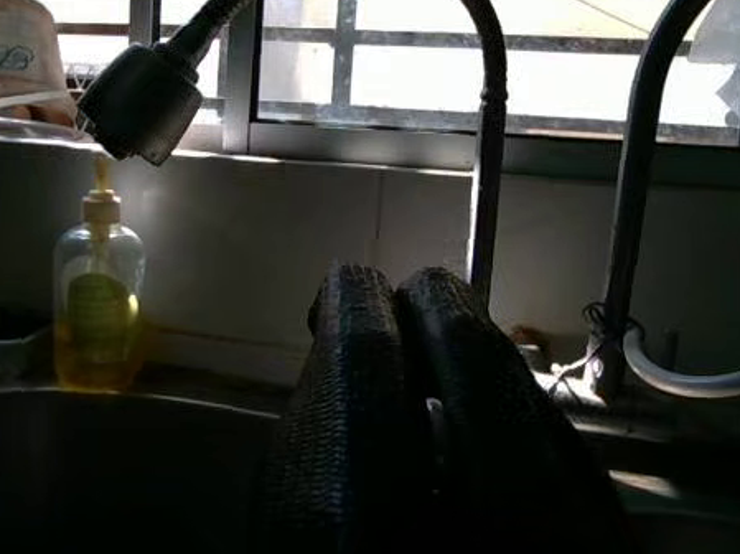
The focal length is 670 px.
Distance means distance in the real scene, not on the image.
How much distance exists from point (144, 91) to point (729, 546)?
1.363 feet

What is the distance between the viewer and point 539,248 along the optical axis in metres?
0.503

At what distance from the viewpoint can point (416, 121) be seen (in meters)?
0.577

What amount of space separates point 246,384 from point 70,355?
0.458 feet

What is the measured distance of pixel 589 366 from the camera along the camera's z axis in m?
0.411

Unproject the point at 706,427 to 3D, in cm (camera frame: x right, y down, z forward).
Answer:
(24.0, 10.7, 49.7)

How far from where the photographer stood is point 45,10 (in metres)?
0.874

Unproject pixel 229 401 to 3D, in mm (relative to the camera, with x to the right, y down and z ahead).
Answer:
(-109, 96, 522)

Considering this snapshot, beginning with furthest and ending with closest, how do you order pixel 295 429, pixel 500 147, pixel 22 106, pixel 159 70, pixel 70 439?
pixel 22 106, pixel 70 439, pixel 500 147, pixel 159 70, pixel 295 429

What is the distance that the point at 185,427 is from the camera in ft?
1.680

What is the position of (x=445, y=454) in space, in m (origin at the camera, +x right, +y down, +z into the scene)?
(0.008, 0.018, 0.070)

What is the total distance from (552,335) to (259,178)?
0.842ft

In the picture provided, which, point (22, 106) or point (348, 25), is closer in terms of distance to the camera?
point (348, 25)

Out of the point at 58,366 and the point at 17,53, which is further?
the point at 17,53

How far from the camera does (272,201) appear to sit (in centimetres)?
53.4

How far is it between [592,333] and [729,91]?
0.926 ft

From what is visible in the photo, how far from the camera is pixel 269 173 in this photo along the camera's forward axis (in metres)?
0.531

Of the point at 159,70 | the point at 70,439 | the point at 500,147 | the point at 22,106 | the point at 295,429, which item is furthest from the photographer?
the point at 22,106

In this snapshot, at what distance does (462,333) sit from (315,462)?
0.026 meters

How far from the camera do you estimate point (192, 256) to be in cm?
55.4

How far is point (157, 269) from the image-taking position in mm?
562

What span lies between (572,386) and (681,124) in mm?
277

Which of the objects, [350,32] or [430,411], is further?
[350,32]
